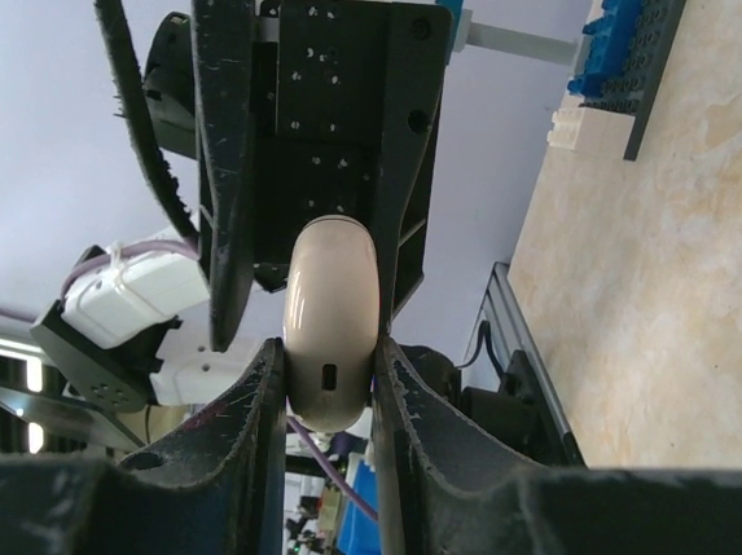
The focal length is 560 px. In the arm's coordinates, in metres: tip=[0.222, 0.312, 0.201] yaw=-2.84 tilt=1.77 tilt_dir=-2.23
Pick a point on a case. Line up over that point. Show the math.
Case: at (330, 312)
Going straight down, the gripper lands: right of the image
Error right in the image ≈ 0.008 m, after correcting for the viewing angle (in raw pixels, the point is left of the landing spot)
Error up in the image ≈ -0.025 m
Image right, in the arm's axes = (cos(yaw), sin(yaw)) = (cos(-2.84), sin(-2.84)) = (-0.955, -0.297)
Image up, in the arm's axes = (-sin(yaw), cos(yaw)) = (0.297, -0.955)
Move = error right · image right + error up · image up = 0.008 · (-0.955, -0.297) + (-0.025) · (0.297, -0.955) = (-0.015, 0.021) m
Target = tip + move = (0.222, 0.312) + (-0.015, 0.021) = (0.207, 0.333) m
Length of the move = √((-0.015)² + 0.021²) = 0.026 m
Lined up to begin with (within 0.02 m)? 0.026 ≥ 0.02, so no
